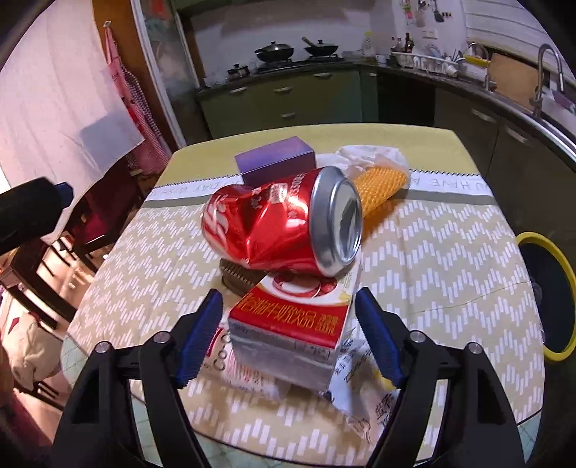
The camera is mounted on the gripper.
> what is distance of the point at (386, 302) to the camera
162mm
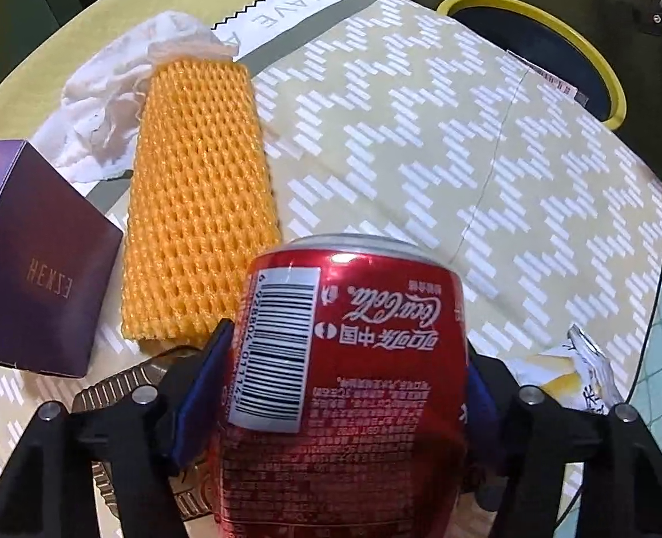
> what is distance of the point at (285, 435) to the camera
72mm
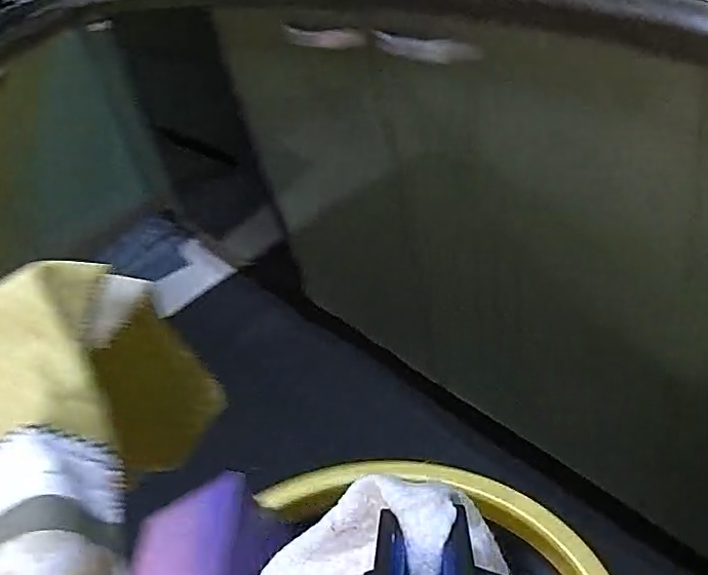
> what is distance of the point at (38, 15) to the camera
1526mm
